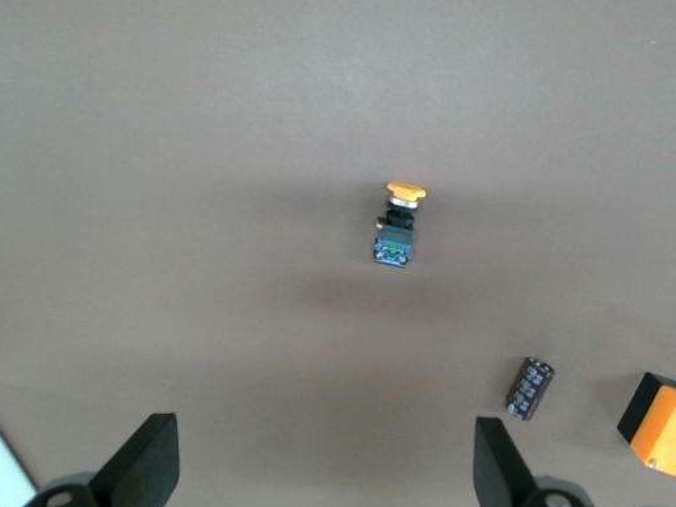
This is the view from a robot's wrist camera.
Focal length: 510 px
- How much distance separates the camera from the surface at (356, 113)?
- The surface at (356, 113) sits about 49.7 cm away.
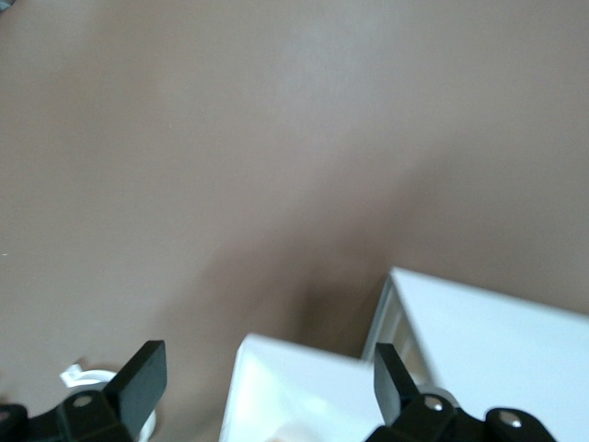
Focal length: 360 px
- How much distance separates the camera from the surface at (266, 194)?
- The surface at (266, 194) sits about 45.8 cm away.
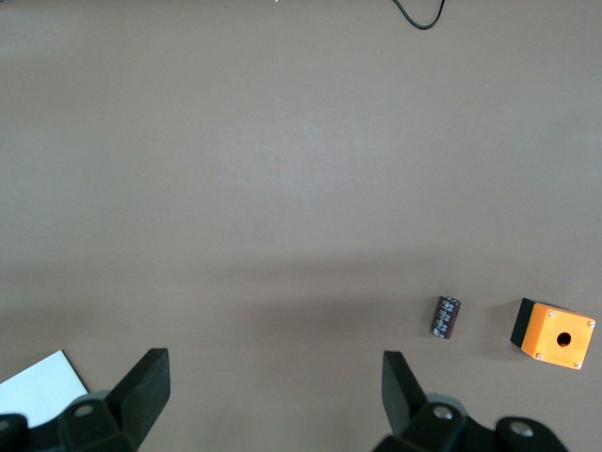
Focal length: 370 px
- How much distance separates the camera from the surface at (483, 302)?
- The surface at (483, 302) sits about 58.5 cm away.
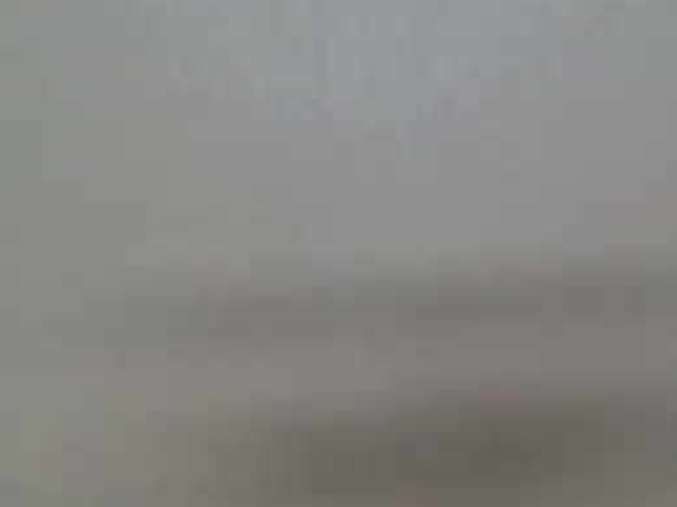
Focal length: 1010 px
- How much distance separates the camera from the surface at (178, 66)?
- The surface at (178, 66) sits about 54.6 cm away.
